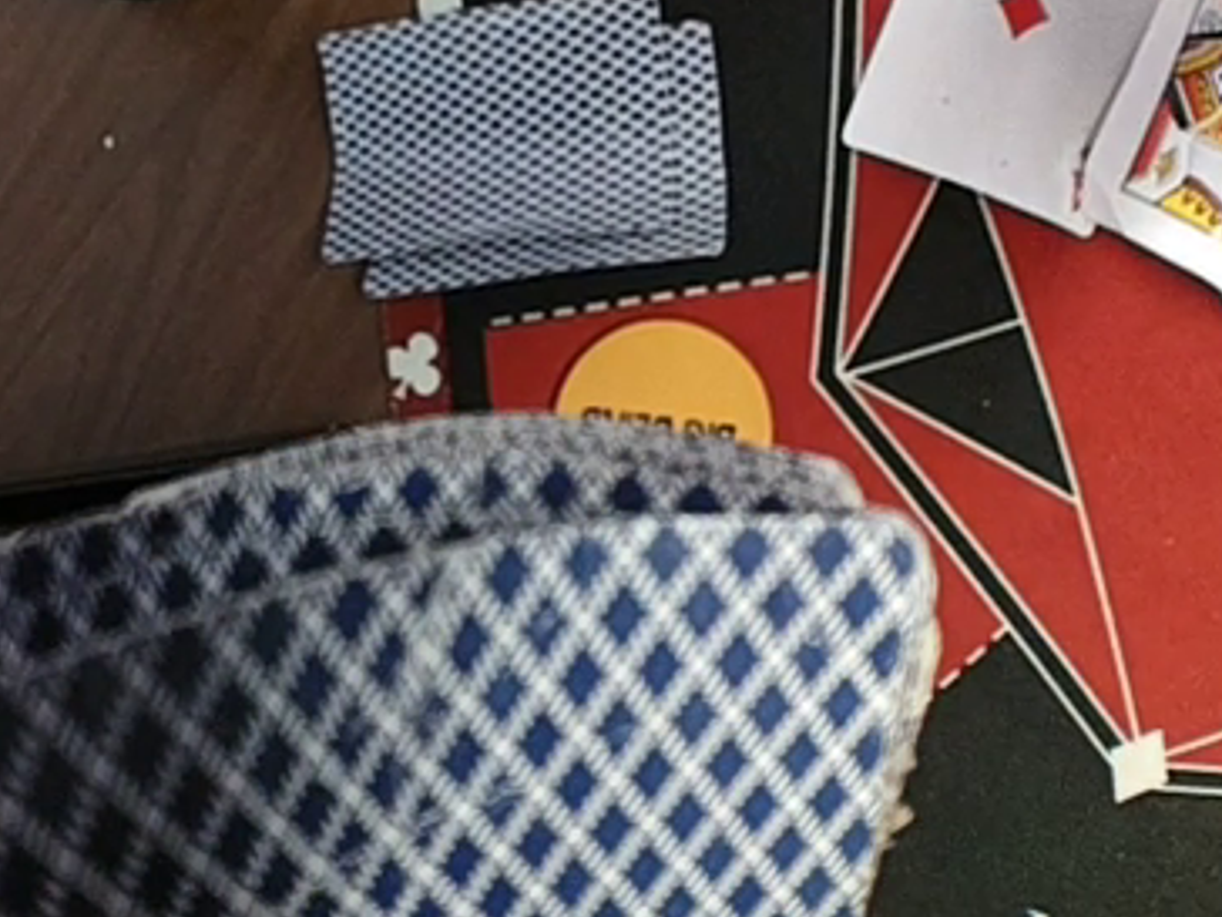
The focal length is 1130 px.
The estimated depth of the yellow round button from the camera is 0.244 m.
